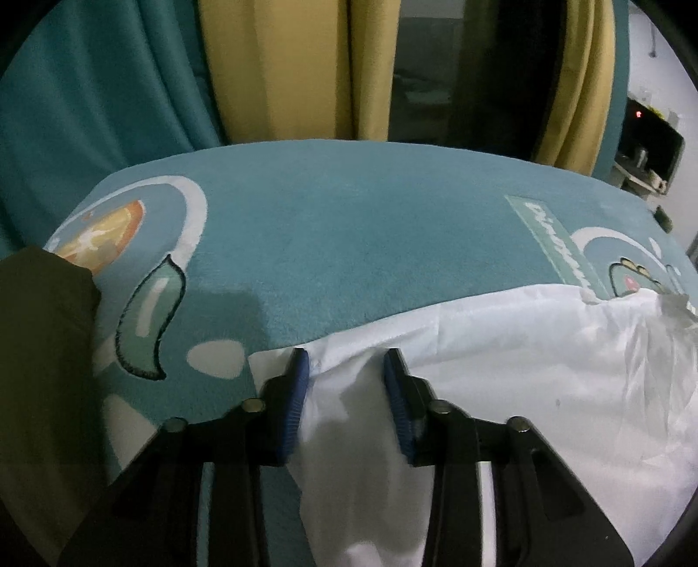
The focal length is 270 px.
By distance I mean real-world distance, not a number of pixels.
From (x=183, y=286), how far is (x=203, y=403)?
8.0 cm

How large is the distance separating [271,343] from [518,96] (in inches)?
41.92

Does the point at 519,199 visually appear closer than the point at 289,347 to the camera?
No

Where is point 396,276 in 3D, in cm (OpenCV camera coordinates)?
(3.1, -0.5, 16.2)

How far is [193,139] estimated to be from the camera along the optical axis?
28.8 cm

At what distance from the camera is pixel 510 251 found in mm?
183

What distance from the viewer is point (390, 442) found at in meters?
0.10

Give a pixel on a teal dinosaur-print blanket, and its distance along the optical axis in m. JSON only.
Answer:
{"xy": [349, 240], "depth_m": 0.182}

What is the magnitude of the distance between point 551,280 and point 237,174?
12.02 inches

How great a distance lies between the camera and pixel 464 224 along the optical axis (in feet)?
0.66

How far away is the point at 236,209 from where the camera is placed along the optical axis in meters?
0.20

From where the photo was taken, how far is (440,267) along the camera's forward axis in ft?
0.55

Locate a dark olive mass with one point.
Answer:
[39,349]

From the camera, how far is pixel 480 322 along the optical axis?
0.453ft

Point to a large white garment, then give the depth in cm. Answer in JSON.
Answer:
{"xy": [545, 370], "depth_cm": 11.6}

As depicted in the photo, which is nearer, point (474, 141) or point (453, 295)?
point (453, 295)

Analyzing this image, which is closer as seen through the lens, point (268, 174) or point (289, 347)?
point (289, 347)

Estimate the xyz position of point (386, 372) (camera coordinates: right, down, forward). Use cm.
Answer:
(1.8, 3.8, 11.3)

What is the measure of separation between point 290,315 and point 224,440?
87mm

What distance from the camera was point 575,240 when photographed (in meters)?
0.20
